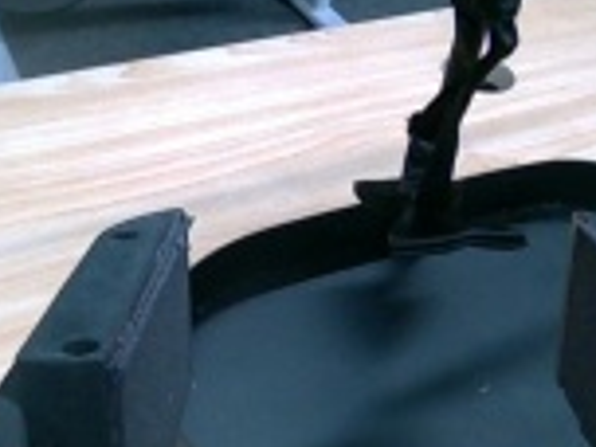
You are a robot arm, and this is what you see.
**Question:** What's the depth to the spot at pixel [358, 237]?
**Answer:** About 39.8 centimetres.

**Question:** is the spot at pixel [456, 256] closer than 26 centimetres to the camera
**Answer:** Nope.

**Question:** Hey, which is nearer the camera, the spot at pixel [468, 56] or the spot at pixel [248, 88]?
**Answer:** The spot at pixel [468, 56].

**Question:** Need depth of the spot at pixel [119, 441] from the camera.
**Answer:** About 7.3 centimetres.

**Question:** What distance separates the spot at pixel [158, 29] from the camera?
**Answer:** About 181.7 centimetres.

